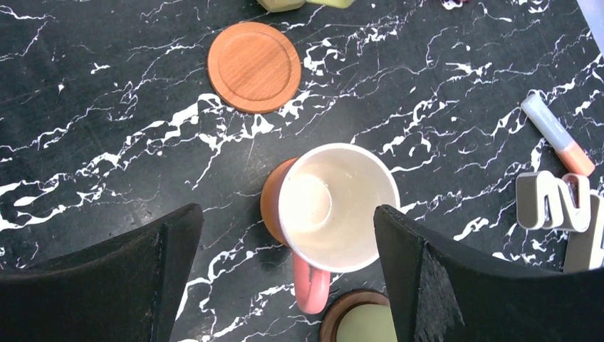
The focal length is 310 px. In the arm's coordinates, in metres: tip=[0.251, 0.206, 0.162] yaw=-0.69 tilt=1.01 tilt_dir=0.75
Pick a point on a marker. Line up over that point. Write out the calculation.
Marker: at (578, 163)
Where the gripper would land: (275, 211)
Gap right in the image: about 0.374 m
Gap up in the image: about 0.054 m
Image right, in the arm's axes = (cos(yaw), sin(yaw)) = (cos(-0.69), sin(-0.69)) = (0.771, -0.637)
Image up, in the arm's axes = (-sin(yaw), cos(yaw)) = (0.637, 0.771)
Move = gap right * image right + gap up * image up = 0.374 * (0.771, -0.637) + 0.054 * (0.637, 0.771) = (0.323, -0.197) m
Target = tip + move = (0.251, 0.206) + (0.323, -0.197) = (0.574, 0.009) m
Length of the move = sqrt(0.323^2 + (-0.197)^2) = 0.378 m
Already lined up (within 0.02 m)? 0.378 >= 0.02, so no
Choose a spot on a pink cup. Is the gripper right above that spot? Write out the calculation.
Pink cup: at (325, 189)
Where the gripper would land: (275, 211)
Gap right in the image: about 0.061 m
Gap up in the image: about 0.022 m
Image right, in the arm's axes = (cos(yaw), sin(yaw)) = (cos(-0.69), sin(-0.69)) = (0.771, -0.637)
Image up, in the arm's axes = (-sin(yaw), cos(yaw)) = (0.637, 0.771)
Move = gap right * image right + gap up * image up = 0.061 * (0.771, -0.637) + 0.022 * (0.637, 0.771) = (0.061, -0.022) m
Target = tip + move = (0.251, 0.206) + (0.061, -0.022) = (0.312, 0.184) m
Length of the move = sqrt(0.061^2 + (-0.022)^2) = 0.065 m
Lined up (within 0.02 m)? 0.065 >= 0.02, so no
